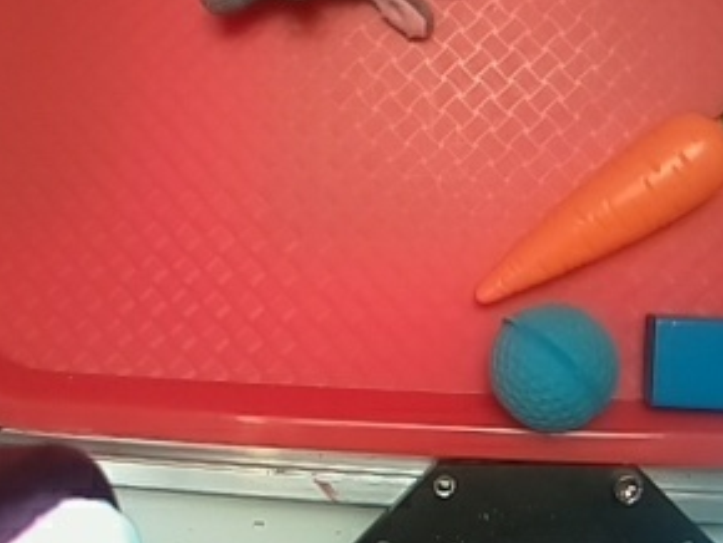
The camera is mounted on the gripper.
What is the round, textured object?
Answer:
A blue ball
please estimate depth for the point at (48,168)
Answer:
Close to 0.303 m.
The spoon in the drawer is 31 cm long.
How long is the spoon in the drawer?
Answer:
The spoon in the drawer is 31 cm long.
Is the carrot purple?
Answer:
Orange
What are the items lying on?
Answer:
Tray
